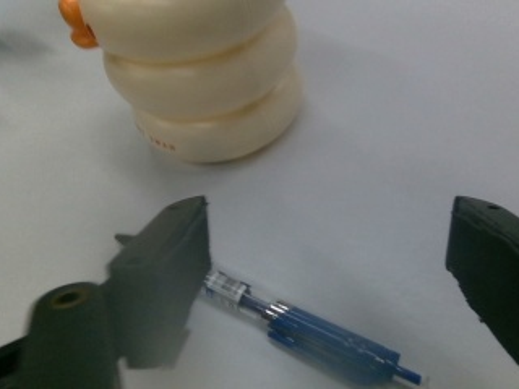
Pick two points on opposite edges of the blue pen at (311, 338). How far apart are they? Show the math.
True span: about 1.6 cm
Opposite edges: (303, 356), (320, 319)
Span in pixels = sqrt((320 - 303)^2 + (356 - 319)^2) = 41 px
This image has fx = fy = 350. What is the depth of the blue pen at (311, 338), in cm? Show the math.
Depth = focal length * true span / span in pixels = 350 * 1.6 / 41 = 13.7 cm
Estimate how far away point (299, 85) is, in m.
0.212
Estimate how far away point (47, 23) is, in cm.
35.0
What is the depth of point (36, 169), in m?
0.218
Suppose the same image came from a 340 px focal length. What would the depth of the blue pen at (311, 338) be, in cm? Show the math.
Depth = focal length * true span / span in pixels = 340 * 1.6 / 41 = 13.3 cm
